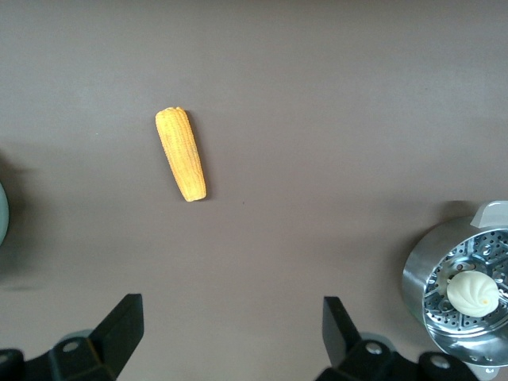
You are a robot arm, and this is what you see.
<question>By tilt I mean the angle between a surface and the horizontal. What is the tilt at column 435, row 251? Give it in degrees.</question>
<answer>Around 89 deg</answer>
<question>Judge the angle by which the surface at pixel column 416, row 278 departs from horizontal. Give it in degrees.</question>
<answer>Around 89 deg</answer>
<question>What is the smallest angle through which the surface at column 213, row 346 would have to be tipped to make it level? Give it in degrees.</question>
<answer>Around 0 deg</answer>
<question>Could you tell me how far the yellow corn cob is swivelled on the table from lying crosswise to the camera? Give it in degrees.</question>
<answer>Around 75 deg</answer>
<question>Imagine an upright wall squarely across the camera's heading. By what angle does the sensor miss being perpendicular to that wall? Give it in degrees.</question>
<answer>Around 10 deg</answer>
